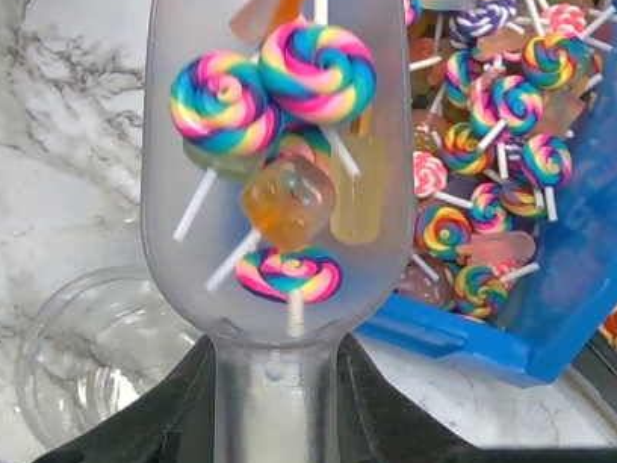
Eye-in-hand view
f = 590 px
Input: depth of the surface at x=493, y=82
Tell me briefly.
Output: The surface at x=493, y=82 lies at roughly 272 millimetres from the camera.
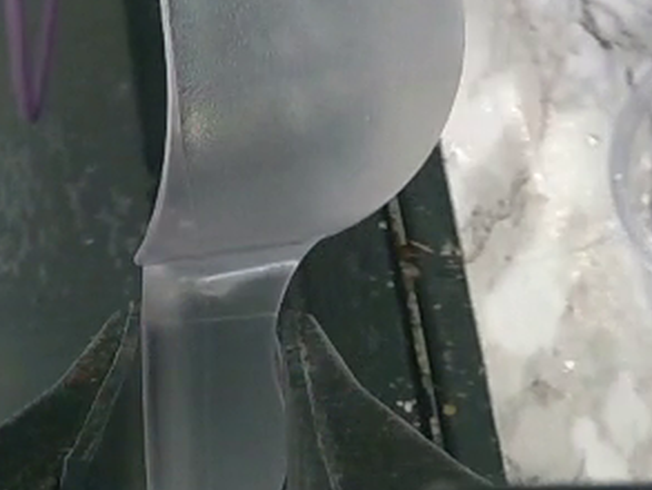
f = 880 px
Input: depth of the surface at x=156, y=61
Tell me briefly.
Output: The surface at x=156, y=61 lies at roughly 442 millimetres from the camera.
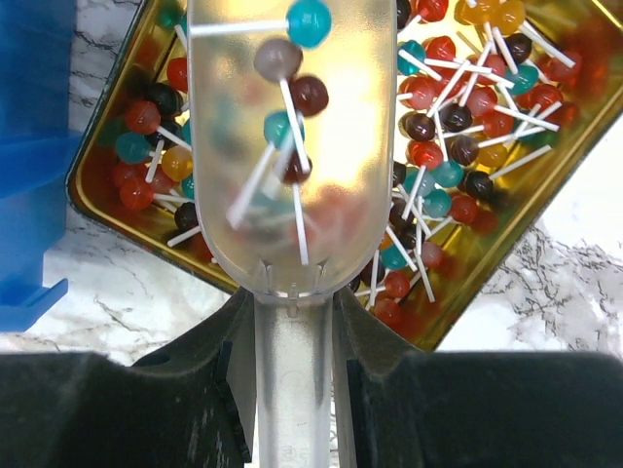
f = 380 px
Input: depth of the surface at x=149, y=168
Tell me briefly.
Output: The surface at x=149, y=168 lies at roughly 170 millimetres from the camera.
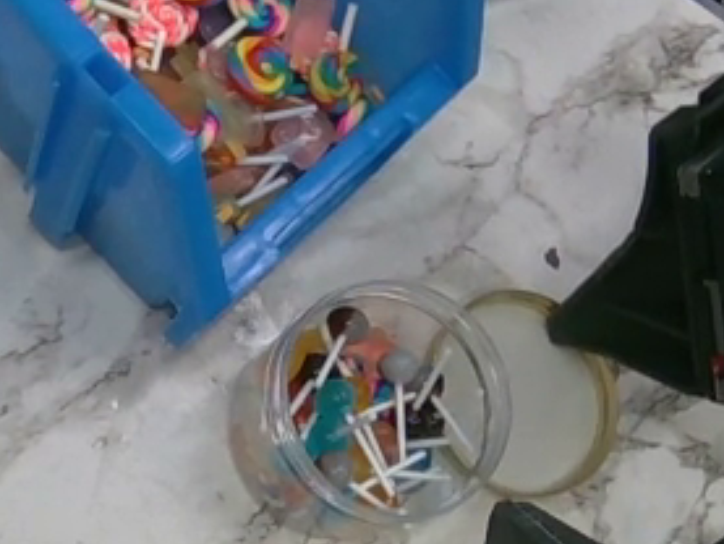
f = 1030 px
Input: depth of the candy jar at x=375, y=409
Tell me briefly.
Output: The candy jar at x=375, y=409 lies at roughly 363 millimetres from the camera.
